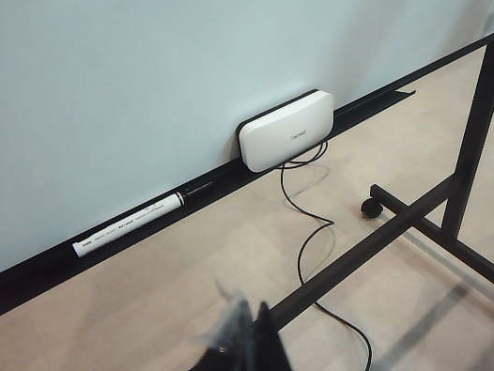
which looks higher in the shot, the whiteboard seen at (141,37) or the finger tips the whiteboard seen at (141,37)
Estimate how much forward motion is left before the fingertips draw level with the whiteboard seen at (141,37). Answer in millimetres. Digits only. 290
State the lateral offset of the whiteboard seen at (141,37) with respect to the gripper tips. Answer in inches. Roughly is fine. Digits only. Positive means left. 5
